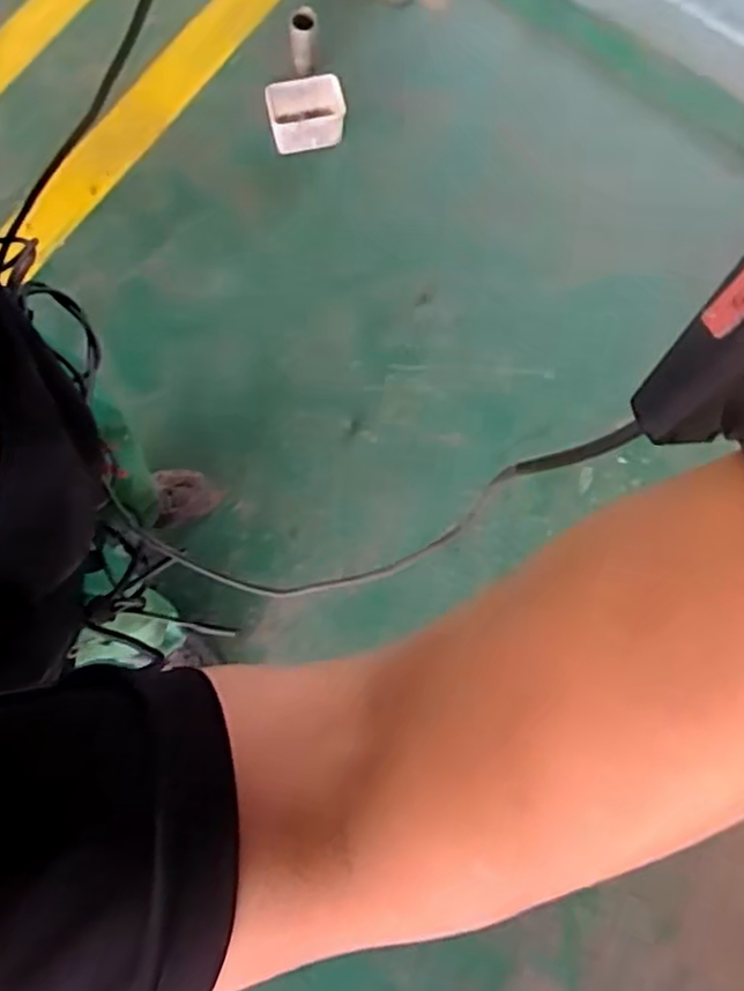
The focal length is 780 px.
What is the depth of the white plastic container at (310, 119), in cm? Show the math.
Edges: (269, 121), (346, 107)
Real span ≈ 16.8 cm
Span in pixels = √((346 - 269)² + (121 - 107)²) = 78 px
Distance = focal length · real span / span in pixels = 780 · 16.8 / 78 = 168.0 cm
